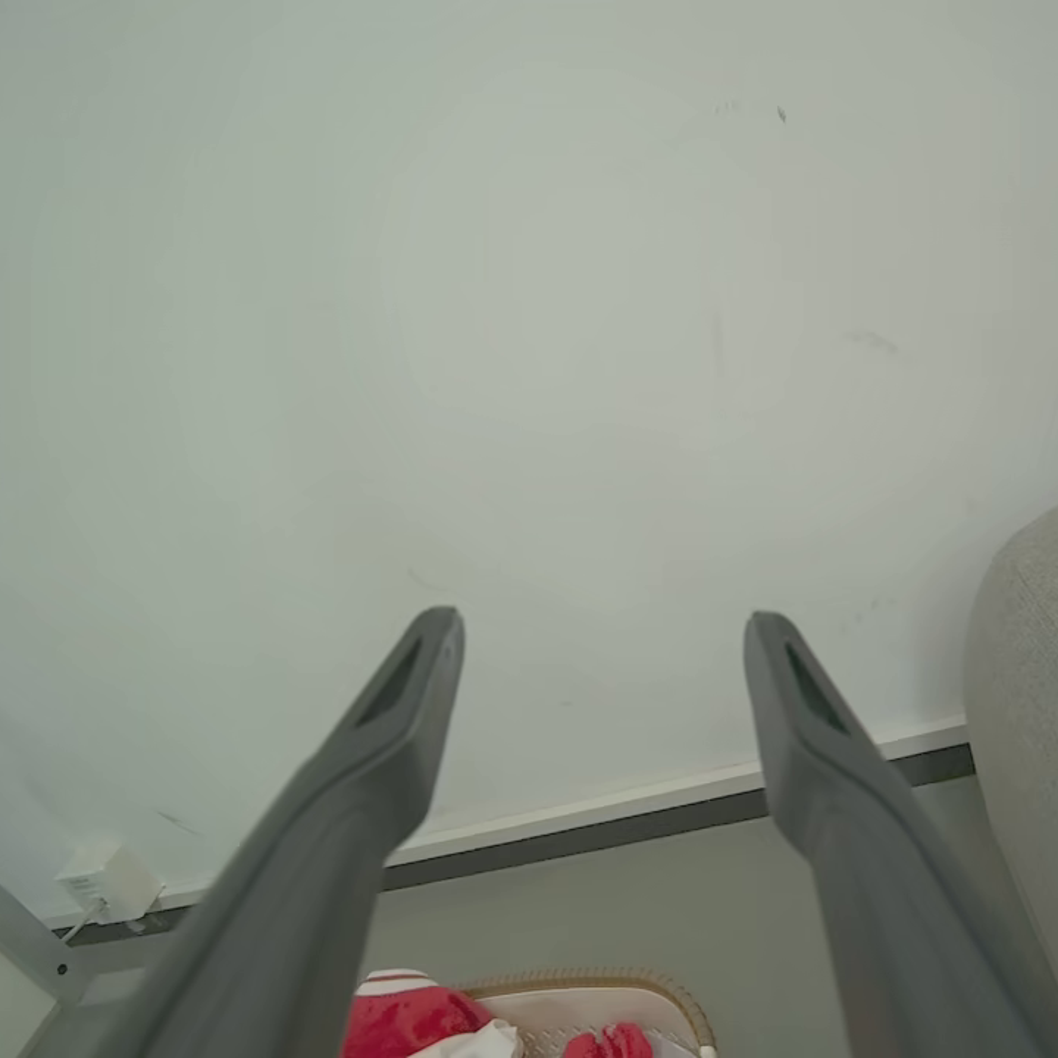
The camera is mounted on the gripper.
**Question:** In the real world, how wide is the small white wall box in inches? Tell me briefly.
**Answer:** 4.4 inches wide.

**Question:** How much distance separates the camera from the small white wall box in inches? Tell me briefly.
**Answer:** Looks like 34.4 inches.

